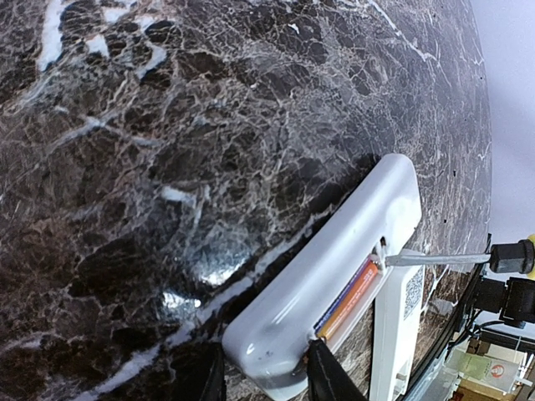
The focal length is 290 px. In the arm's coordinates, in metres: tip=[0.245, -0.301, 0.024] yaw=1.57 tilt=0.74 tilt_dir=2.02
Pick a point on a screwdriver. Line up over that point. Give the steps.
Screwdriver: pixel (507, 258)
Where the gripper would land: (267, 353)
Offset right in the picture ≈ 0.075 m
Offset up in the picture ≈ 0.029 m
Picture right, in the arm's axes = (cos(yaw), sin(yaw)) = (cos(1.57), sin(1.57)) = (0.001, 1.000)
Picture up, in the arm's axes = (-sin(yaw), cos(yaw)) = (-1.000, 0.001)
Move = offset right × picture right + offset up × picture up = 0.075 × (0.001, 1.000) + 0.029 × (-1.000, 0.001) = (-0.029, 0.075) m
Target = tip + move = (0.245, -0.301) + (-0.029, 0.075) = (0.216, -0.226) m
Length of the move = √((-0.029)² + 0.075²) = 0.080 m
Lined up already (within 0.02 m)? 0.080 ≥ 0.02, so no
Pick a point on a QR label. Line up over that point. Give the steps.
QR label: pixel (415, 286)
Where the gripper would land: (267, 353)
Offset right in the picture ≈ 0.107 m
Offset up in the picture ≈ -0.007 m (measured parallel to the ground, though from here the point appears above the landing spot)
Picture right, in the arm's axes = (cos(yaw), sin(yaw)) = (cos(1.57), sin(1.57)) = (0.001, 1.000)
Picture up, in the arm's axes = (-sin(yaw), cos(yaw)) = (-1.000, 0.001)
Move = offset right × picture right + offset up × picture up = 0.107 × (0.001, 1.000) + (-0.007) × (-1.000, 0.001) = (0.007, 0.107) m
Target = tip + move = (0.245, -0.301) + (0.007, 0.107) = (0.252, -0.194) m
Length of the move = √(0.007² + 0.107²) = 0.107 m
Lined up already (within 0.02 m)? 0.107 ≥ 0.02, so no
